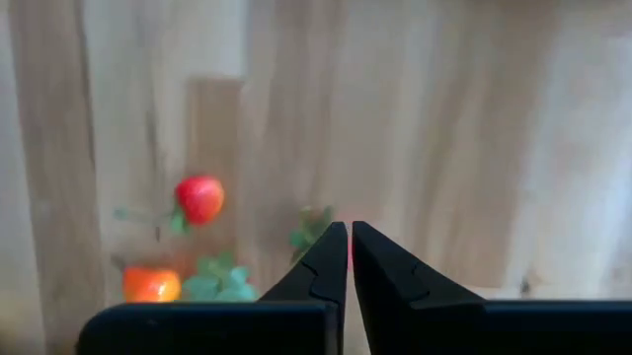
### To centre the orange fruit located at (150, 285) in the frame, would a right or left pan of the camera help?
left

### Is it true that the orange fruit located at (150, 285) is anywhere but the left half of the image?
no

